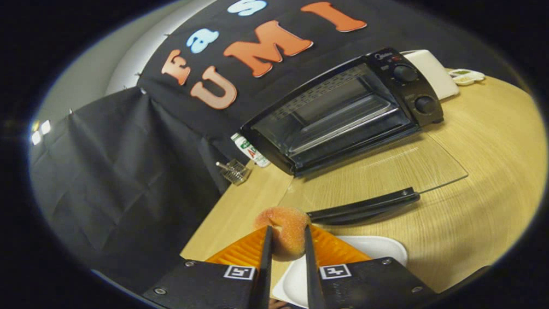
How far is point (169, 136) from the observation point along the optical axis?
2.936ft

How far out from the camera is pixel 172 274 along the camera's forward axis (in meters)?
0.047

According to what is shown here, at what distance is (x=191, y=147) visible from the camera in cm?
97.0

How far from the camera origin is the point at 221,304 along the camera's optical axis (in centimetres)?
3.5

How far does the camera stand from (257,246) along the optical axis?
3.77 inches

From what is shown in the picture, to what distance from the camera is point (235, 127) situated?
100.5cm

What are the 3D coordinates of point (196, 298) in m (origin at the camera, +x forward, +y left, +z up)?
(0.035, 0.036, -0.060)

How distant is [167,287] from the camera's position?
0.035 meters

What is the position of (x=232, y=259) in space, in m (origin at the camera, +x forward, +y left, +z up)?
(0.079, 0.028, -0.067)

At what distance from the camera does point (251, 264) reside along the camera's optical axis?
7.4 centimetres

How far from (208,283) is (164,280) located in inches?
1.09

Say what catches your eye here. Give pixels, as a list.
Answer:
- small labelled bottle [251, 151]
- small wire basket [233, 171]
- dark door handle [366, 205]
- white plate [371, 246]
- wooden tabletop [486, 181]
- toaster oven [344, 110]
